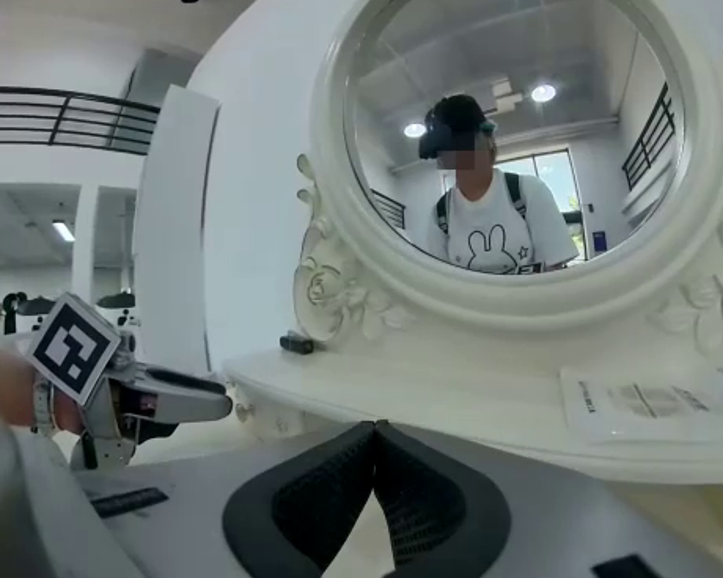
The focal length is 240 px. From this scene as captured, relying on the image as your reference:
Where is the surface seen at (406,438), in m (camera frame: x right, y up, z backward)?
(0.018, -0.062, -0.086)

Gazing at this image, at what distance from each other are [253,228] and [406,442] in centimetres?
58.9

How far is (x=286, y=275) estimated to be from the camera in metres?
0.452

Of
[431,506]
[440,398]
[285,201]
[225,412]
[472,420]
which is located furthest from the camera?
[285,201]

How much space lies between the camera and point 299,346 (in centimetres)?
35.1

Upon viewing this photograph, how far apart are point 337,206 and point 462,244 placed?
169mm

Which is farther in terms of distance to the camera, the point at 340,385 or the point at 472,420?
the point at 340,385

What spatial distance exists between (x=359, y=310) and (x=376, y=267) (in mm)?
65

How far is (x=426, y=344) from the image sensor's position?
0.246 m

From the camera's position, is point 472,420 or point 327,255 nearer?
point 472,420

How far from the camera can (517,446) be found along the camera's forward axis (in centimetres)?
9.4

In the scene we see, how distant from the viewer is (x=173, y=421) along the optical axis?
17.4 cm

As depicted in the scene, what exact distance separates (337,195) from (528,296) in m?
0.257

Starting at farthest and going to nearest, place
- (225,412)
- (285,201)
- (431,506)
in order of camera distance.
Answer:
(285,201) → (225,412) → (431,506)

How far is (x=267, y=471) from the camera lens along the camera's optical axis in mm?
63

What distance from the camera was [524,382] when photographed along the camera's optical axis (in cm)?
17.6

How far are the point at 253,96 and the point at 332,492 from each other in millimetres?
937

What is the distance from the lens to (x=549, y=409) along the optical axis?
0.121 m

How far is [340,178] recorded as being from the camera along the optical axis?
309mm

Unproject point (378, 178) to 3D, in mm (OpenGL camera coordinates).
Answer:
(21, 149, -304)

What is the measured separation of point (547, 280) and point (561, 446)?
12.8 cm

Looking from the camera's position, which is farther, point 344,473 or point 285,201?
point 285,201

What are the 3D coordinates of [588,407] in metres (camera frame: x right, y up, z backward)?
(0.142, -0.074, -0.101)
